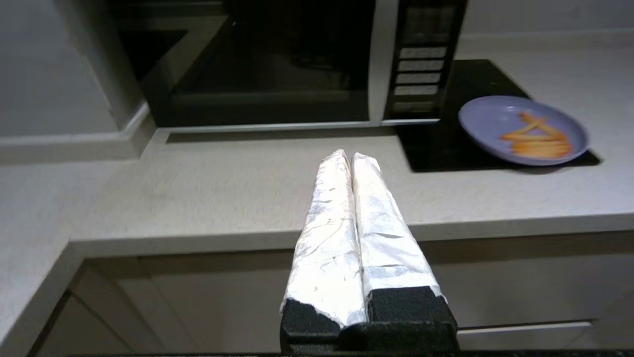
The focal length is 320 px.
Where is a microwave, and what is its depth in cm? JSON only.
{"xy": [247, 65], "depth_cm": 48.1}
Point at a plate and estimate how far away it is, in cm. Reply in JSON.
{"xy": [489, 117], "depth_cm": 58.1}
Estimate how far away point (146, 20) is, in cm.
43.7
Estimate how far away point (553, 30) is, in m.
0.837
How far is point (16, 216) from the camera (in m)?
0.467
